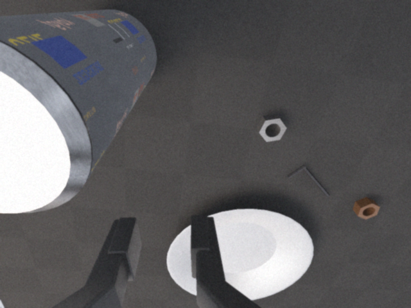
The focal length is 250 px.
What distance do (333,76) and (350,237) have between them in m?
0.20

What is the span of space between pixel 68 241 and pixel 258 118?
245mm

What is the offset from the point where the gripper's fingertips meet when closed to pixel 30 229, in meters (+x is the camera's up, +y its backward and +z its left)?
(-0.047, -0.156, 0.169)

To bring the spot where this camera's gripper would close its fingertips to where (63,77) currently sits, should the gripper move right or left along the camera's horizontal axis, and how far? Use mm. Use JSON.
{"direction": "left", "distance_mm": 17}

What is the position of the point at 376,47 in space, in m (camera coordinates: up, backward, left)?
(0.077, -0.178, -0.124)

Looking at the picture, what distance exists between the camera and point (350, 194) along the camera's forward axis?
0.25 m

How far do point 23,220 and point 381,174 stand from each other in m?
0.36

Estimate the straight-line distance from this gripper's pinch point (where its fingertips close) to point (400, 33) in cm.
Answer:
20.5

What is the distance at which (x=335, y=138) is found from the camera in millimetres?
216

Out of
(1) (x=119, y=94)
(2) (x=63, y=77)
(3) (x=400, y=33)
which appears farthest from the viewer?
(3) (x=400, y=33)

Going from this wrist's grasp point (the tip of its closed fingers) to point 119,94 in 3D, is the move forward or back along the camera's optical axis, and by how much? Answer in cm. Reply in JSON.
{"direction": "back", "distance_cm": 1.7}

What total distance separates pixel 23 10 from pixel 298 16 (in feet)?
0.59

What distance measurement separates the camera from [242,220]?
256 mm

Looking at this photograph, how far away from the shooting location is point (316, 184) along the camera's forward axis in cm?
23.9

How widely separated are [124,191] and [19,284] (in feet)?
0.71

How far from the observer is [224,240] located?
0.28 metres

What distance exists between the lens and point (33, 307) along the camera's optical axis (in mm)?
342

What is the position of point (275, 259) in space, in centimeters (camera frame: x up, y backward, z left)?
(-12.5, -29.3, -8.3)

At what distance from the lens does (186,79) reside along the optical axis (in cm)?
18.6

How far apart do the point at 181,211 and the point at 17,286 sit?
24.9 cm

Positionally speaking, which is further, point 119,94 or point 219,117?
point 219,117

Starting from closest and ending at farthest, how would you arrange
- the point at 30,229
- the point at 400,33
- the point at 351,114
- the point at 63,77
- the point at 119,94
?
the point at 63,77
the point at 119,94
the point at 400,33
the point at 351,114
the point at 30,229

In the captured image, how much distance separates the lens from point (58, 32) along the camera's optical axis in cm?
7.3

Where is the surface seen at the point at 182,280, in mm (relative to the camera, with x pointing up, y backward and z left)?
(-148, -288, 27)

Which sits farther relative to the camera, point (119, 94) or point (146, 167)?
point (146, 167)

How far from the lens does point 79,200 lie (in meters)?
0.24
